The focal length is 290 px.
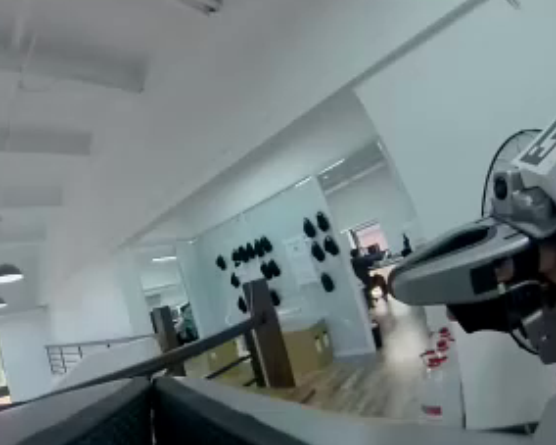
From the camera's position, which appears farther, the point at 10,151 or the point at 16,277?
the point at 16,277

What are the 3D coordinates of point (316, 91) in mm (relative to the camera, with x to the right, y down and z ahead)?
(269, -800, 1860)

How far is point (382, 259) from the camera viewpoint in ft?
22.775

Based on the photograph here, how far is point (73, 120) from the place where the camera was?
291.7 centimetres

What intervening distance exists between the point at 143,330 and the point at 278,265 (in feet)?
7.094

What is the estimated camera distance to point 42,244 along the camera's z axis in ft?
15.167

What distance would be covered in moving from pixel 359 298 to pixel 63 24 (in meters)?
4.290

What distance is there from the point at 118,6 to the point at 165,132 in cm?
121.2

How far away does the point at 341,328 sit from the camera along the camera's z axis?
395.1 centimetres

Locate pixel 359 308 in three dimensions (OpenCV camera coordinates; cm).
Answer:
(104.3, 104.4, 383.5)

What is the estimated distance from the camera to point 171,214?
2858mm

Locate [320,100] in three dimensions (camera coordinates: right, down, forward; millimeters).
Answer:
(286, -734, 1859)

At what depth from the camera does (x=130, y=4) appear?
1.955 m

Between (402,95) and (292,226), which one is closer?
(402,95)

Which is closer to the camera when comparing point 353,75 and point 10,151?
point 353,75

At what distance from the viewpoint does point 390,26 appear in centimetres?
156.1

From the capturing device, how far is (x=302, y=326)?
3994 millimetres

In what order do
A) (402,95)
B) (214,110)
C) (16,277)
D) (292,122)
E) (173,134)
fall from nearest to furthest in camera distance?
(402,95)
(292,122)
(214,110)
(173,134)
(16,277)

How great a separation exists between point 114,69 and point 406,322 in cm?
511.0

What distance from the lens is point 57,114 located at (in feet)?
8.778

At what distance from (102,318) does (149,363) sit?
3.272m

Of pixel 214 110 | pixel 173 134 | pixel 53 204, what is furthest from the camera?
pixel 53 204

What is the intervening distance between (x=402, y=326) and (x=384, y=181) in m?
3.440
